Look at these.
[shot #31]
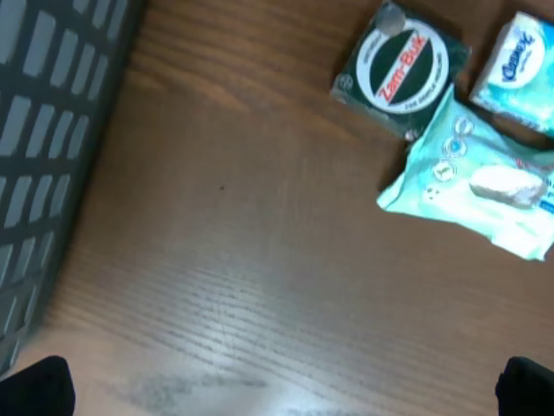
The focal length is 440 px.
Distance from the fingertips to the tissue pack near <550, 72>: 262 mm.
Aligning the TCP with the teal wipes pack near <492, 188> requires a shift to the right.
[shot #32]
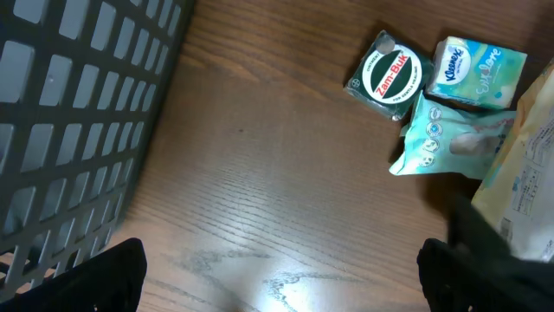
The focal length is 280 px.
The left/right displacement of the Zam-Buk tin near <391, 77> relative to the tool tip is 108 mm to the right.
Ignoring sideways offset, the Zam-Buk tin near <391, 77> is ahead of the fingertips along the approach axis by 204 mm.
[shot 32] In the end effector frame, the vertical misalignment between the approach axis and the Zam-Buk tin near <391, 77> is 22 mm up.
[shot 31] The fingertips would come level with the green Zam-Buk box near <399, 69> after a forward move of 212 mm.
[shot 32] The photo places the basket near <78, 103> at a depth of 162 mm.
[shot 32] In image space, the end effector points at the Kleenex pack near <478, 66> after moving up.
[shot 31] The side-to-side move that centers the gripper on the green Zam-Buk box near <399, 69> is 72 mm to the right.
